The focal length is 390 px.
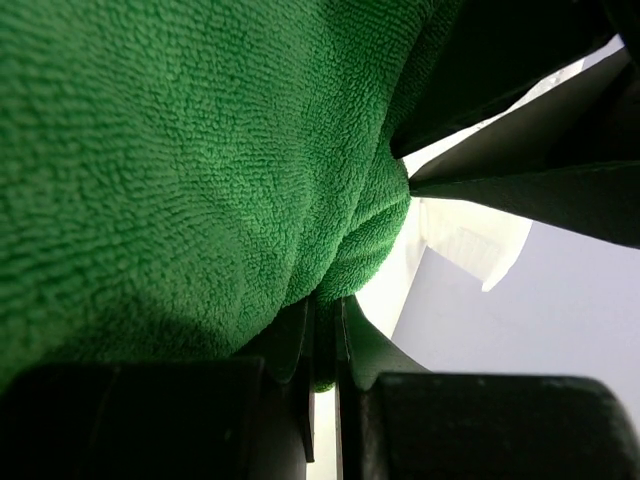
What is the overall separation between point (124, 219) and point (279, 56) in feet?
0.138

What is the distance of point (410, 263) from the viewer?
53.1 cm

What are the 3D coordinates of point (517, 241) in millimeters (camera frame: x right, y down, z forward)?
(176, -4, 364)

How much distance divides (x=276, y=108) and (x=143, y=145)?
33 millimetres

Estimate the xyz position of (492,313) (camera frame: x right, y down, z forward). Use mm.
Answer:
(280, 114, 667)

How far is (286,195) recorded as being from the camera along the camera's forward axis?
0.288ft

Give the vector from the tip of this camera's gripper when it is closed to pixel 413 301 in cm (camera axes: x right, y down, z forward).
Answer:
(15.2, 7.9, 54.3)

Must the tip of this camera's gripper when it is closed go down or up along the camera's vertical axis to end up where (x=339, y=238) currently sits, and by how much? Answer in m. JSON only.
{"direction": "up", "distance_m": 0.020}

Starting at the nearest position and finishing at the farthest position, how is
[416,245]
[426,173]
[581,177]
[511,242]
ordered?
[581,177] → [426,173] → [511,242] → [416,245]

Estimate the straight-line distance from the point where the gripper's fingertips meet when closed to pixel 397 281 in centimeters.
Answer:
32.9

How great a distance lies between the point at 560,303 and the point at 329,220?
67.9 cm

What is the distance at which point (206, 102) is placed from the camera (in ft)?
0.197

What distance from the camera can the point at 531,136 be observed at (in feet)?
0.318

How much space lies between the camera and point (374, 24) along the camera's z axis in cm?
9.1

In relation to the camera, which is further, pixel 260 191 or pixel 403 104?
pixel 403 104

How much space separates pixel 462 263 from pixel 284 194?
483 millimetres

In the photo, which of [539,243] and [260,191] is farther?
[539,243]

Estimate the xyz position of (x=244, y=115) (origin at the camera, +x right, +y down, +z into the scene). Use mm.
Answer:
(-15, -23, 69)

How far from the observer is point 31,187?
0.038 meters

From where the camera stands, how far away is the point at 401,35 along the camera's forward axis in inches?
3.84

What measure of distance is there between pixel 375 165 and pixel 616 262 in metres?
0.735

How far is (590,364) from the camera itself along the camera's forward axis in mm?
614

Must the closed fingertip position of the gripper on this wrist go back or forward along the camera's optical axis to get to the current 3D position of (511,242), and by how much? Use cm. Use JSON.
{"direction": "forward", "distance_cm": 22.0}

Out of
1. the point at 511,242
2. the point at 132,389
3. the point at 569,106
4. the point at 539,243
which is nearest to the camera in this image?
the point at 132,389

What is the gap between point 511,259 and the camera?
38.6 cm

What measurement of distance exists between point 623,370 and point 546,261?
0.658 ft

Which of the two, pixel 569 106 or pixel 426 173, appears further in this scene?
pixel 426 173
